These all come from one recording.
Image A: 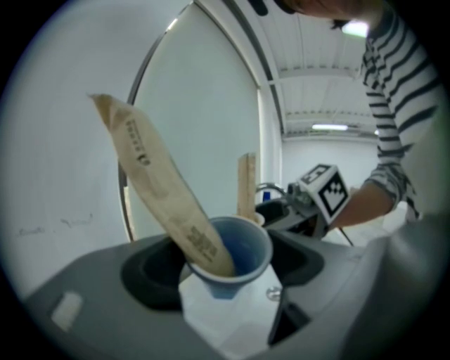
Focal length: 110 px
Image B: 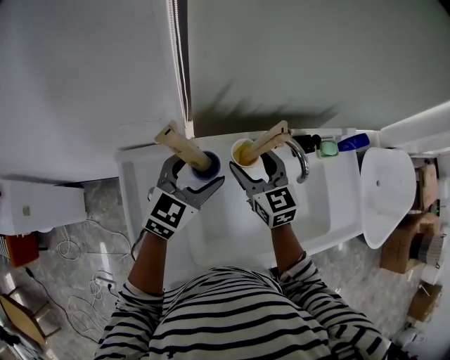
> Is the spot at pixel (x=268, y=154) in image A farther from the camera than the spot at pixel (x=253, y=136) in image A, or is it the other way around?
spot at pixel (x=268, y=154) in image A
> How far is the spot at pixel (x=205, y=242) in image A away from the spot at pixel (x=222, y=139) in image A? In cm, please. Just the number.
62.6
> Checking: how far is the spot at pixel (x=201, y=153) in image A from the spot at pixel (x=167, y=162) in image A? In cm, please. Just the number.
41.5
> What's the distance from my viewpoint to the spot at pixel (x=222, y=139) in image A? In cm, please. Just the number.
62.1
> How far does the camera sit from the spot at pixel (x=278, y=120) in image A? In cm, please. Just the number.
266.3
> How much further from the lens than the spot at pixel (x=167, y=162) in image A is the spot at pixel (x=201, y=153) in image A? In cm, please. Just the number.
39.6
